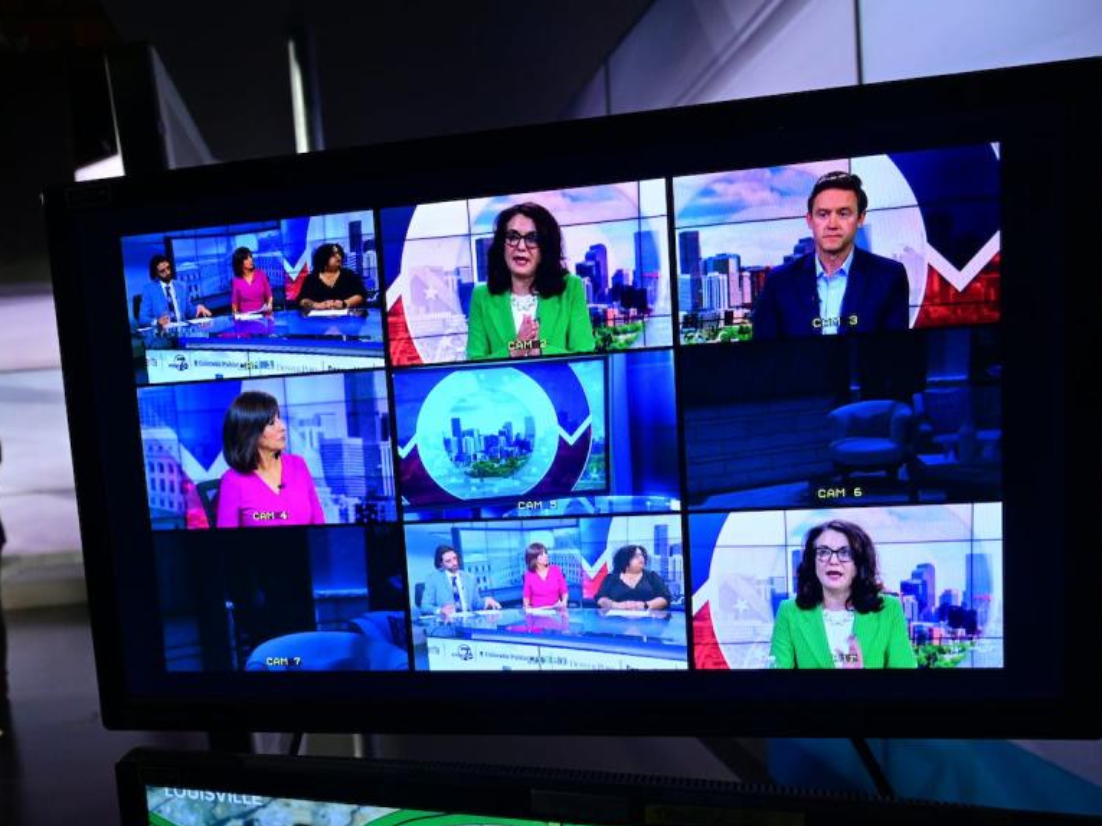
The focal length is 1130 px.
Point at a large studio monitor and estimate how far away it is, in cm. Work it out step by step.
Position in the image: (608, 420)
Edges: (75, 463), (1098, 384)
Size in the image = sqrt((1098 - 75)^2 + (463 - 384)^2) = 1026 px
Physical size ≈ 53.0 cm
Distance = focal length * physical size / size in the image = 1130 * 53.0 / 1026 = 58.4 cm
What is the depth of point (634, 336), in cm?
57.3
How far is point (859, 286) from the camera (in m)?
0.55
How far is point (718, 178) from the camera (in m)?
0.56
